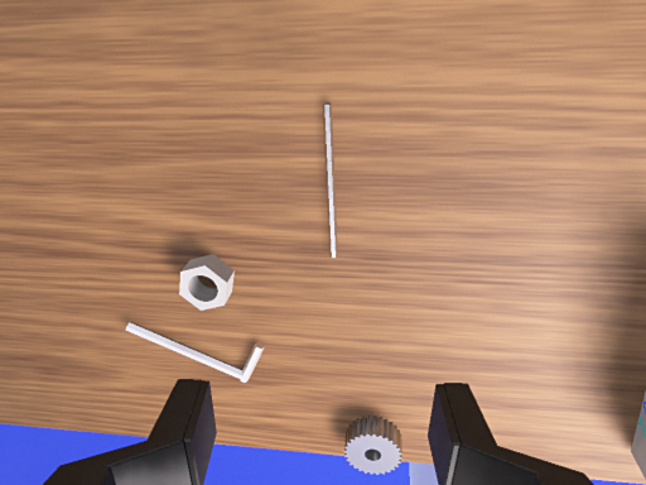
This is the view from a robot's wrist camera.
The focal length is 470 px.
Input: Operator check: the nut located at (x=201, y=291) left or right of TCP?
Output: left
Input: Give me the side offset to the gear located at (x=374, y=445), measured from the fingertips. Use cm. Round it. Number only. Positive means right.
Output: 3
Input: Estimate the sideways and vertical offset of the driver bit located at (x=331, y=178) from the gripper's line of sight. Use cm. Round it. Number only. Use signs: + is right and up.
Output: 0, 3
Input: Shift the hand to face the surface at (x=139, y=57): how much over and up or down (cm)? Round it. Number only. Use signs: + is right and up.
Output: -9, 9
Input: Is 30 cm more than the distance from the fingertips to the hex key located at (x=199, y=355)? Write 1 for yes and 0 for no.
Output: 1
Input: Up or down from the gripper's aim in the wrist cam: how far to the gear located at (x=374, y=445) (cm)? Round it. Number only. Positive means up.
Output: -13
